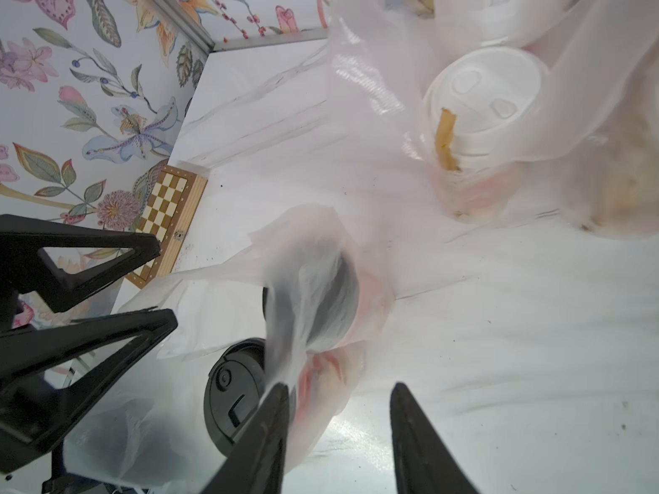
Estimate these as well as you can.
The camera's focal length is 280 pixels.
the lid near column 487, row 88 lateral side vs the fingertips: right
the lid near column 487, row 88 forward distance from tips along the gripper's axis: 16.0 cm
